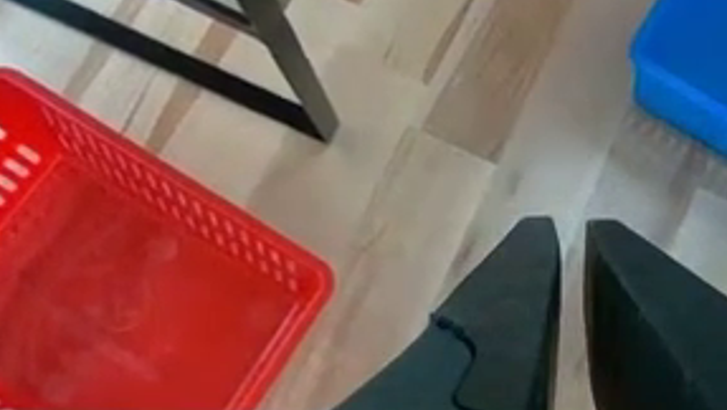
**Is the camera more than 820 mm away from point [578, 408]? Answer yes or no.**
No

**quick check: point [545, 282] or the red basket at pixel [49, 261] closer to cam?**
Point [545, 282], by the look of it.

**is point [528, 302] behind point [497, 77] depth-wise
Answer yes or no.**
No

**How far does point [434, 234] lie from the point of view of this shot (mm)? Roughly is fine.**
Point [434, 234] sits about 364 mm away.

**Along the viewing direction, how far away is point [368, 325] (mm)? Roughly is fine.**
356 mm or so.

